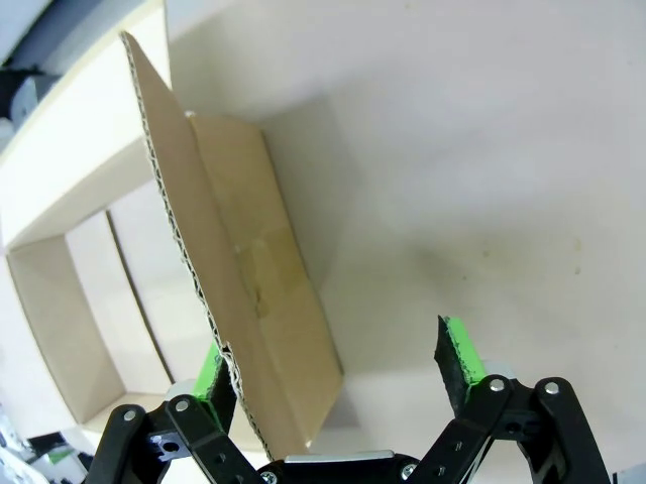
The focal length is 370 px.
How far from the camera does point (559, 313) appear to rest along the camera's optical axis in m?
0.258

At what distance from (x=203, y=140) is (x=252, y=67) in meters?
0.129

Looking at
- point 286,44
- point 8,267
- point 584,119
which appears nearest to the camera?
point 584,119

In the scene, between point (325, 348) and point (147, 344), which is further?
point (147, 344)

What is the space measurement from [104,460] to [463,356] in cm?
11.3

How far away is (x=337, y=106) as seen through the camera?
11.09 inches

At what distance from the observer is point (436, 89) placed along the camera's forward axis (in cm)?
25.4

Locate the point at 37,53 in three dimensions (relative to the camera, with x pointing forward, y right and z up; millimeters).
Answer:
(1513, -1735, 1192)

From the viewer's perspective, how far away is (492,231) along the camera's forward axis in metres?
0.265

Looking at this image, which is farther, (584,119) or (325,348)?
(325,348)

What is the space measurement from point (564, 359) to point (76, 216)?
53.0cm

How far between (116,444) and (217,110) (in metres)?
0.302

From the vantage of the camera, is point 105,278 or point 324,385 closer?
point 324,385

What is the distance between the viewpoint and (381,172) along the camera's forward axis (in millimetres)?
283

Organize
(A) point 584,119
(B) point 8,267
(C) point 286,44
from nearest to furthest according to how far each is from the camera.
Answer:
(A) point 584,119, (C) point 286,44, (B) point 8,267

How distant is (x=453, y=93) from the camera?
0.822 ft

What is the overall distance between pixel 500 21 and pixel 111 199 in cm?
41.8

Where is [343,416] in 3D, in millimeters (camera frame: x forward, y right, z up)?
(346, 21, -169)

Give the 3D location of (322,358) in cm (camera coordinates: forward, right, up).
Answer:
(29.4, -0.1, -8.9)

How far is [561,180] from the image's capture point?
0.237m

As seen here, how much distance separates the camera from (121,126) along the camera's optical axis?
9.06 inches

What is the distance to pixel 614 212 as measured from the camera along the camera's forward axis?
0.741ft

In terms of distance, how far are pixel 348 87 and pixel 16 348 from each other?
20.01 inches
